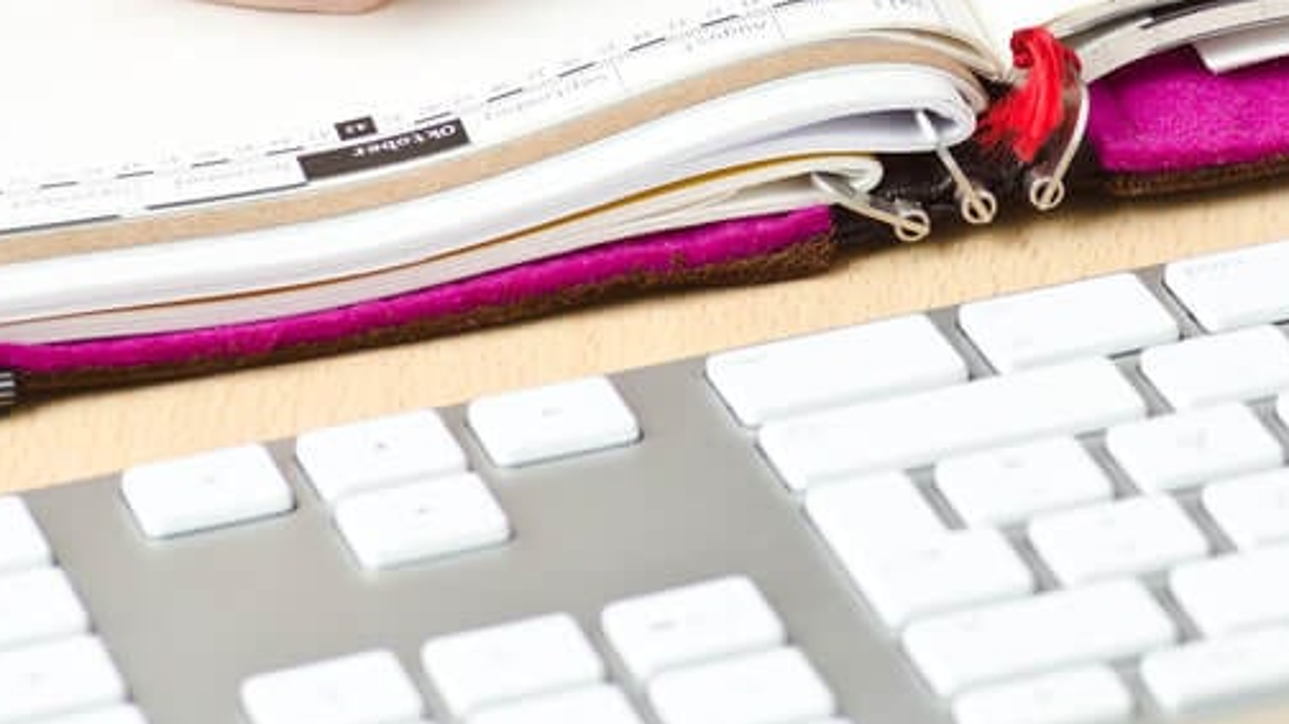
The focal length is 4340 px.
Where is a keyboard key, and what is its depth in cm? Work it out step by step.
Location: (947, 420)
Opposite edges: (768, 456), (1136, 390)
Size in the image = sqrt((1136 - 768)^2 + (456 - 390)^2) = 374 px
Actual size ≈ 3.9 cm
Depth = focal length * actual size / size in the image = 4340 * 3.9 / 374 = 45.3 cm
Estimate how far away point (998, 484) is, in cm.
44.6
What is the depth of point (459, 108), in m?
0.512
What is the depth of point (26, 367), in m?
0.491
